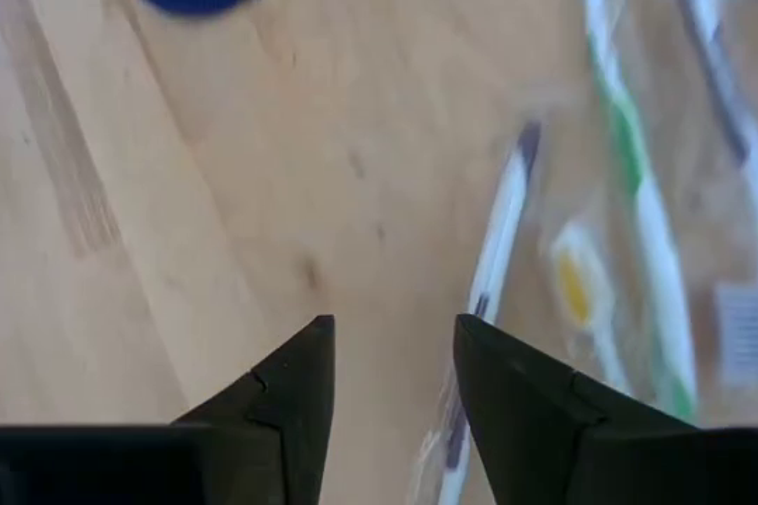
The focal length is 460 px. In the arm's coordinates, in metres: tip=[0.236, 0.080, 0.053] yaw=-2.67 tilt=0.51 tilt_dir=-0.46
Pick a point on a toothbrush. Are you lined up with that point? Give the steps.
Toothbrush: at (675, 362)
Spot straight below the gripper: (427, 313)
Gap right in the image ≈ 0.074 m
Gap up in the image ≈ -0.013 m
Image right, in the arm's axes = (cos(yaw), sin(yaw)) = (cos(-2.67), sin(-2.67)) = (-0.891, -0.454)
Image up, in the arm's axes = (-sin(yaw), cos(yaw)) = (0.454, -0.891)
Move = gap right · image right + gap up · image up = 0.074 · (-0.891, -0.454) + (-0.013) · (0.454, -0.891) = (-0.072, -0.022) m
Target = tip + move = (0.236, 0.080) + (-0.072, -0.022) = (0.164, 0.058) m
Length of the move = √((-0.072)² + (-0.022)²) = 0.075 m
Lined up (within 0.02 m)? 0.075 ≥ 0.02, so no
